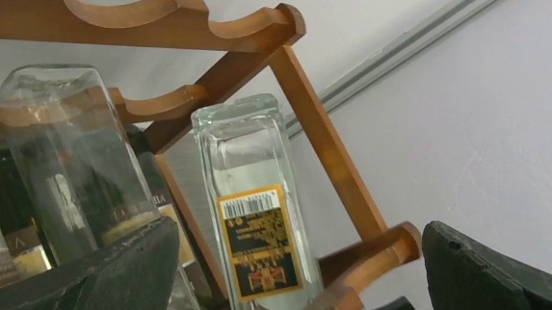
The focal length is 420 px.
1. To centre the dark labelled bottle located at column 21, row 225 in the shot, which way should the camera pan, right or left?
left
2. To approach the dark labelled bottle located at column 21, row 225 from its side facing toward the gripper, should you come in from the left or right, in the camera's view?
right
